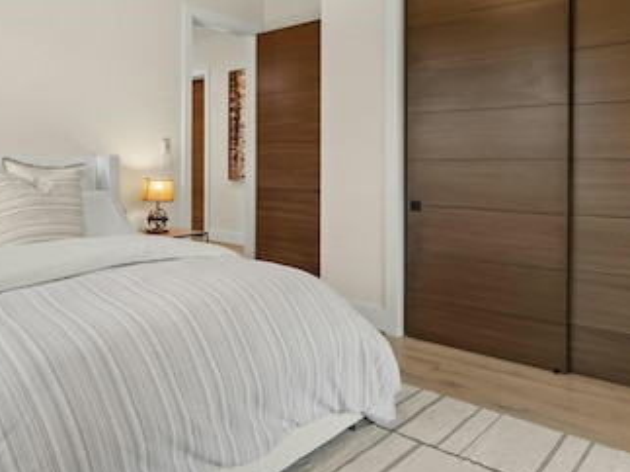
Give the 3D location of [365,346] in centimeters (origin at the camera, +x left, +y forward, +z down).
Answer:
(-17, 218, 40)

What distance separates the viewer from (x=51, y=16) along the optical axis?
10.7ft

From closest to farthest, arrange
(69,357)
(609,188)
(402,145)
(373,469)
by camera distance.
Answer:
(69,357) → (373,469) → (609,188) → (402,145)

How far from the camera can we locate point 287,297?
6.45 feet

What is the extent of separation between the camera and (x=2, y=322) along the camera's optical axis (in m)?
1.39

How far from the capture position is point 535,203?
313 cm

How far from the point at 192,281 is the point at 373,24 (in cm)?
236

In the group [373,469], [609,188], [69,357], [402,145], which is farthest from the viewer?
[402,145]

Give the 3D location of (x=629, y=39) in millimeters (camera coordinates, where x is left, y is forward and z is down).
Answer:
(-1444, 2809, -938)

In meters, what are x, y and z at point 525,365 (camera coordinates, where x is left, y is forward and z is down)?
(-1.07, 3.25, 0.66)

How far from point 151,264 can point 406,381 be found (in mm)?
1487

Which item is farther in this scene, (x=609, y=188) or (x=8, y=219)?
(x=609, y=188)

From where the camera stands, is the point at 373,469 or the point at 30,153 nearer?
the point at 373,469

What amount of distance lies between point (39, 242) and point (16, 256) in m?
0.41

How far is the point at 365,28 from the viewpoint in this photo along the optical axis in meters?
3.51

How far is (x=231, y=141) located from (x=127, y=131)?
300 cm

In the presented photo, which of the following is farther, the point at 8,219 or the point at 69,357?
the point at 8,219

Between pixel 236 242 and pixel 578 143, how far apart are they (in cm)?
447

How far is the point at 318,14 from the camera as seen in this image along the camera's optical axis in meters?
4.39

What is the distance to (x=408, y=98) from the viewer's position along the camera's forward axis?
3.45 m

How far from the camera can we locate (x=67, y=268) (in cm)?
181

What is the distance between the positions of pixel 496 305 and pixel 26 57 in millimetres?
3148

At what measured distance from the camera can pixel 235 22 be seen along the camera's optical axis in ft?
14.7
